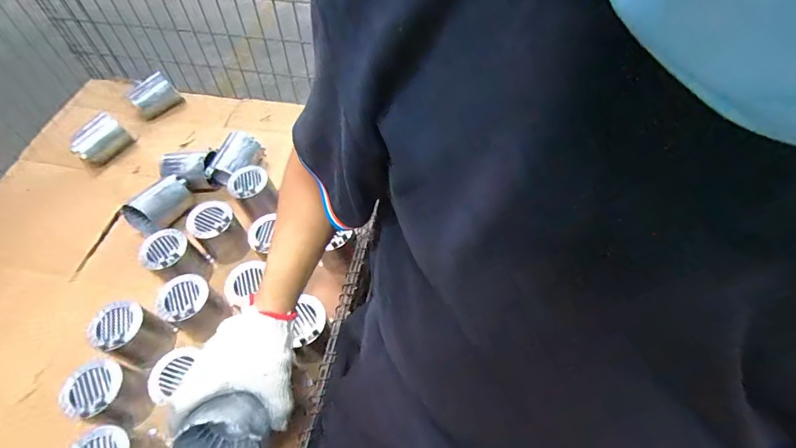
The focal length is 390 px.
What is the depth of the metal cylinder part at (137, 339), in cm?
69.4
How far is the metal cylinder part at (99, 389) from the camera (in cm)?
63.1
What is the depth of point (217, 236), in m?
0.774
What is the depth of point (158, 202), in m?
0.833
